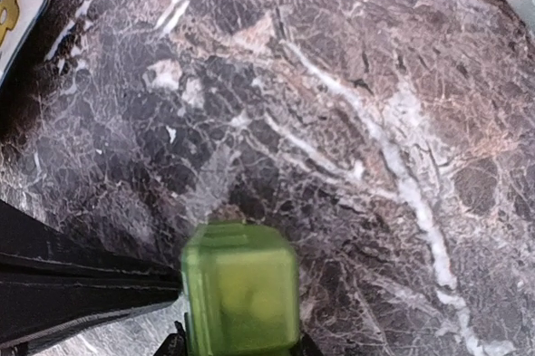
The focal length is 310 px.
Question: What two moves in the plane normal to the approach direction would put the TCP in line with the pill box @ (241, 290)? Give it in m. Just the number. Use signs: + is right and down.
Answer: [+0.001, -0.042]

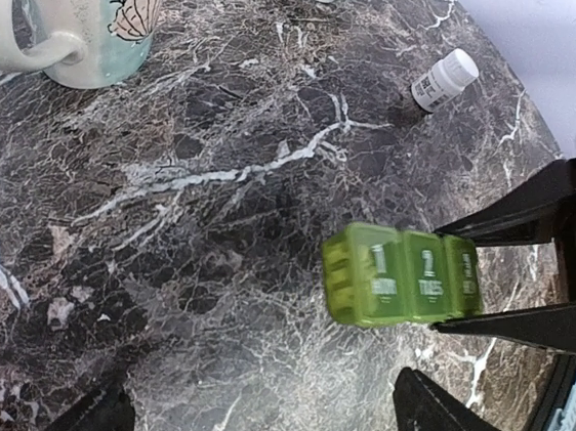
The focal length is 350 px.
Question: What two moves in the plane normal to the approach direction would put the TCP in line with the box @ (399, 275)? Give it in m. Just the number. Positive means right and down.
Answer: [+0.054, -0.009]

